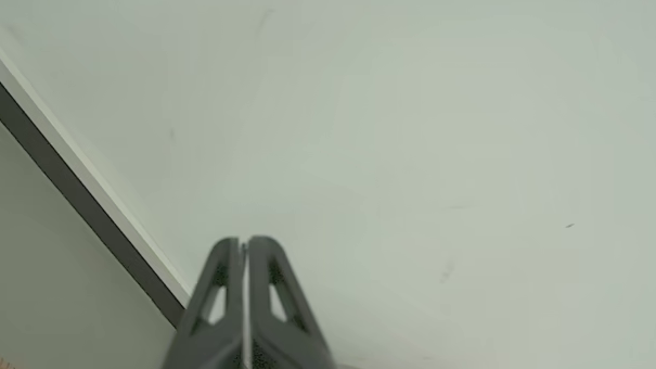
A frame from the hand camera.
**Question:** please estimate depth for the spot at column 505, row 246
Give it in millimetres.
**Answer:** 761 millimetres.

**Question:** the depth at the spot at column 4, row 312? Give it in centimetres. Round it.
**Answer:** 55 centimetres.

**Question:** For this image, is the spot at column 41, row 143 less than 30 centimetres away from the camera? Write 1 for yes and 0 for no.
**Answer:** 0

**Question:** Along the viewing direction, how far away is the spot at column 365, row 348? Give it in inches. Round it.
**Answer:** 34 inches.

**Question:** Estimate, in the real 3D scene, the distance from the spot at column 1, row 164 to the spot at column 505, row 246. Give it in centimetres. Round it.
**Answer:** 68 centimetres.

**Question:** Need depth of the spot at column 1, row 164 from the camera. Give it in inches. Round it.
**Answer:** 25 inches.

